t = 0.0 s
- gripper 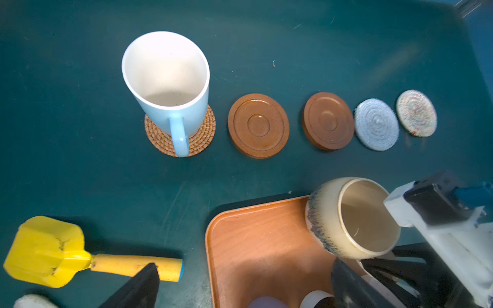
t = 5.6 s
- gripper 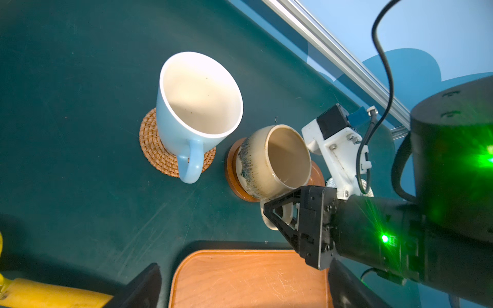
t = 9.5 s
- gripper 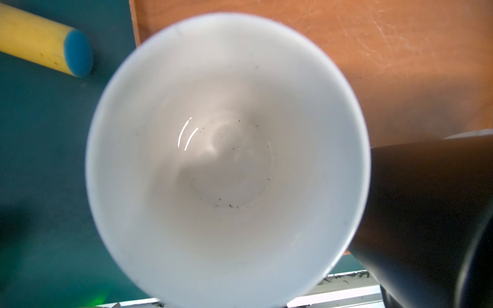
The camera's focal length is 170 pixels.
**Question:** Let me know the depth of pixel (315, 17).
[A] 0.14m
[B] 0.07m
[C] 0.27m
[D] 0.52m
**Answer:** A

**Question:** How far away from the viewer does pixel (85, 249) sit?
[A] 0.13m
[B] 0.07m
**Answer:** A

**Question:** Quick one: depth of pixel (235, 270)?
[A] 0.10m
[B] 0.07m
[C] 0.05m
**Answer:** B

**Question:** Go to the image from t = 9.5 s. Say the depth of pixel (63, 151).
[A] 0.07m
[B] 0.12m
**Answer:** B

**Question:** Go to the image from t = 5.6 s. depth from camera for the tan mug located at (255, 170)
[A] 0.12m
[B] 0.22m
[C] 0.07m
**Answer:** B

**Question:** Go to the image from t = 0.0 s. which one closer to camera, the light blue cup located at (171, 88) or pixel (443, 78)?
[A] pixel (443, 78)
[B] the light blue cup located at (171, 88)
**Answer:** B

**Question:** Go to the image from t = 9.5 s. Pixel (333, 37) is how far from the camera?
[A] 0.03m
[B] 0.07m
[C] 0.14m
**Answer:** C

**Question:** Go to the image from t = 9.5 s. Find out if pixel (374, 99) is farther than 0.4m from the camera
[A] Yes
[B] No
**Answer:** B

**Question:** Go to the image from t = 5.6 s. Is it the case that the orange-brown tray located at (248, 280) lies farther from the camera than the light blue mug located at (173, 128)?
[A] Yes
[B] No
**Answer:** A

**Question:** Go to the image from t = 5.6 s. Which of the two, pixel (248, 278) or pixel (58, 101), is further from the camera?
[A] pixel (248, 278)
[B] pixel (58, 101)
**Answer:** A

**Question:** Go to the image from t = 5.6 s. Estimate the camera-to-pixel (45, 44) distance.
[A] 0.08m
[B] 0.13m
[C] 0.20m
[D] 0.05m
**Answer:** C

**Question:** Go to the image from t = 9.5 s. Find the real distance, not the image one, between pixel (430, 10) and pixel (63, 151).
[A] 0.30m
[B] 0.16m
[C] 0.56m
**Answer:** A

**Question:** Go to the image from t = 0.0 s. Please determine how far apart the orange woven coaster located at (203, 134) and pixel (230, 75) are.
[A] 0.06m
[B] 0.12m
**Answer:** B

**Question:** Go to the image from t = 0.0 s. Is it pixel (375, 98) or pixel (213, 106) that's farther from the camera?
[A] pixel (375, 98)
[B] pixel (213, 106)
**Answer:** A

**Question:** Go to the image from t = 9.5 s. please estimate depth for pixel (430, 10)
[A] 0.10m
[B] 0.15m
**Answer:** B

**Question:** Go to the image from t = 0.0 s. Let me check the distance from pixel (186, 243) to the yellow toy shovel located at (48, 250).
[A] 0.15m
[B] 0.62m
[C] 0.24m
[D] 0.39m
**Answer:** A

